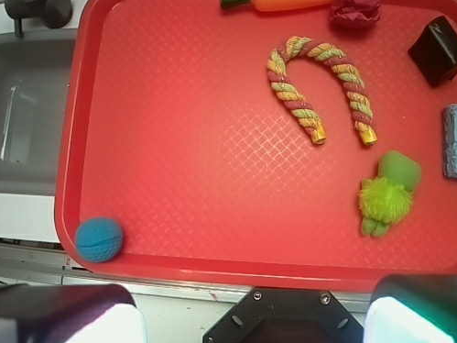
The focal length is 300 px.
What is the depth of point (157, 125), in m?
0.297
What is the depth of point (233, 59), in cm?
30.2
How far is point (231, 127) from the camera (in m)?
0.294
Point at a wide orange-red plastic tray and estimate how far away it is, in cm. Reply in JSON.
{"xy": [196, 198], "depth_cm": 28.9}
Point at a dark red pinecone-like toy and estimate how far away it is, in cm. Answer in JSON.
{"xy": [354, 0], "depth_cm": 26.5}
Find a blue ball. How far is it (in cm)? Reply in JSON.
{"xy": [100, 239], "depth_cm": 25.6}
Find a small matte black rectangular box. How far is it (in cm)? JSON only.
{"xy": [440, 50], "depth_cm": 25.4}
